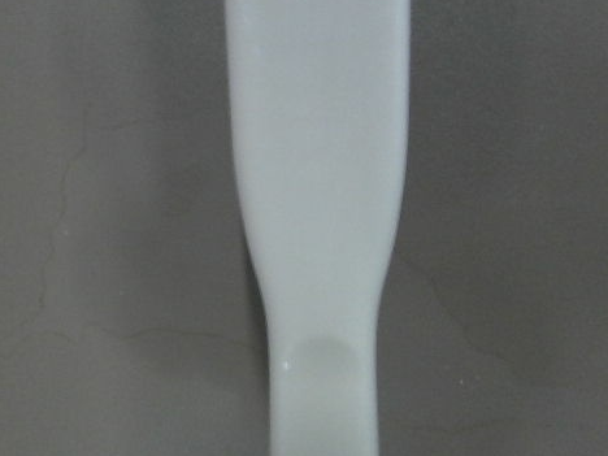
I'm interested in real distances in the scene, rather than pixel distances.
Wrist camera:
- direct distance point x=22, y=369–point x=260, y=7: 15 centimetres
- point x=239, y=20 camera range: 13 centimetres
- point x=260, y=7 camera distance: 13 centimetres
